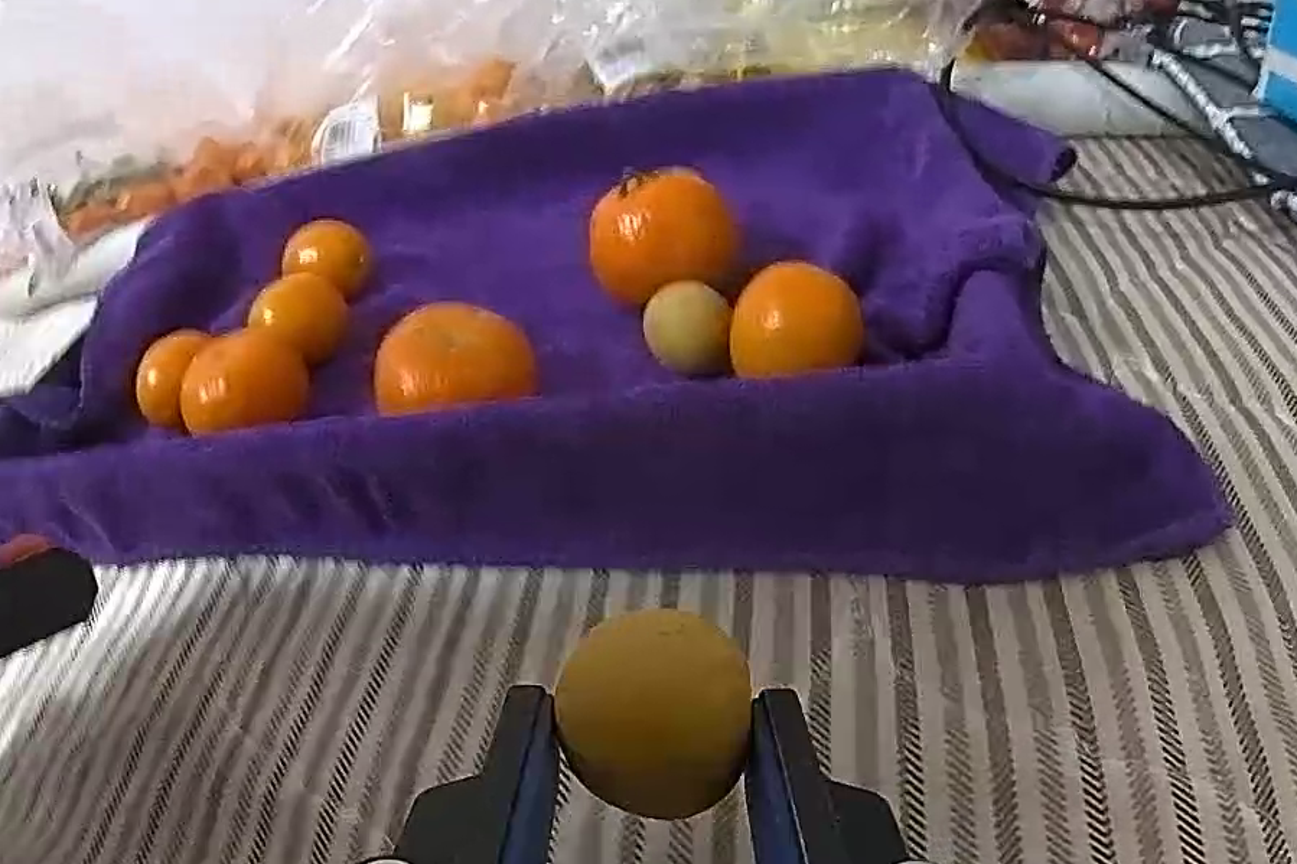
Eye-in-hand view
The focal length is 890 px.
Question: Packing a shelf left to right in the order shown in the photo, does the large orange seen at <446, 349> go in after or before the round yellow fruit seen at <654, 694>?
Answer: before

Question: Which of the large orange seen at <446, 349> or the round yellow fruit seen at <654, 694> has the larger y coordinate if y increases downward in the image?
Answer: the round yellow fruit

Question: If the robot was trying to centre the purple towel seen at <960, 453>, did its aim overshoot to the right?
Answer: no

Question: In the OpenGL convention, where the camera looks down the negative z axis, which object has the more negative z value, the large orange seen at <446, 349> or the round yellow fruit seen at <654, 694>?
Answer: the large orange

